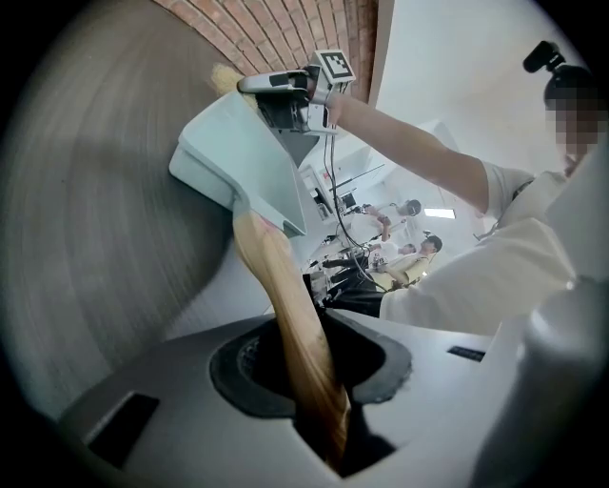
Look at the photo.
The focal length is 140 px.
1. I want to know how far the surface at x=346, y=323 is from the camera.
Depth: 7.4 cm.
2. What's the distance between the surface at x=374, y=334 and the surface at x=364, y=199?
That's roughly 382.8 cm.
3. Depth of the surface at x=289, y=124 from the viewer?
Somewhere near 22.3 cm.
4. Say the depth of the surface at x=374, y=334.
Its depth is about 6.1 cm.
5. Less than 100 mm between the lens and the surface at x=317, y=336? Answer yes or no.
Yes
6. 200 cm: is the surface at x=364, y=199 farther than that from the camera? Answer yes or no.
Yes
